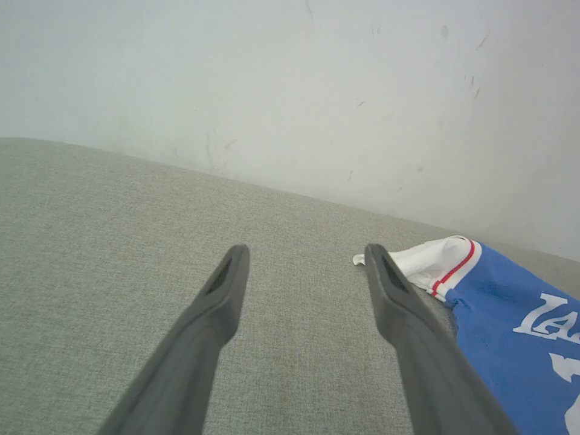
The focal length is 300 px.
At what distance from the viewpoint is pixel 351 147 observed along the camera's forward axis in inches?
20.96

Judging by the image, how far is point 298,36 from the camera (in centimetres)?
43.3

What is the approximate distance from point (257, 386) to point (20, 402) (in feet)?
0.42

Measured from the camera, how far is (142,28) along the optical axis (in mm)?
440

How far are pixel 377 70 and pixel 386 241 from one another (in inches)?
10.71

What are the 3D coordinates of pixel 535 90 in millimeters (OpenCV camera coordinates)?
(408, -212, 452)

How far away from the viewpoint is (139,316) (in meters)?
0.22

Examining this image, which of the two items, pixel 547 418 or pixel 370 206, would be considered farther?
pixel 370 206

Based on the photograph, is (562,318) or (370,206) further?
(370,206)

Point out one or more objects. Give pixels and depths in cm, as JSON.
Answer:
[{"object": "pale wall", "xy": [295, 90], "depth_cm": 47.9}]

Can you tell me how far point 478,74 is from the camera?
1.458 feet

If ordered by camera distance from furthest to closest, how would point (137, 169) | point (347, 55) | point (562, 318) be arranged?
point (347, 55), point (137, 169), point (562, 318)

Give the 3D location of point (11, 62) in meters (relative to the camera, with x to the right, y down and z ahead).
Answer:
(-0.434, -0.241, 0.476)

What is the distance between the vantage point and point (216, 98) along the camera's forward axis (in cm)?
49.5

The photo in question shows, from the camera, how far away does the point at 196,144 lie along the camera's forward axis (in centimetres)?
54.6

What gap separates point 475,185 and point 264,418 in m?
0.57

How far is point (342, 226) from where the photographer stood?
0.38 m

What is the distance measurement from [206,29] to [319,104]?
19.8cm
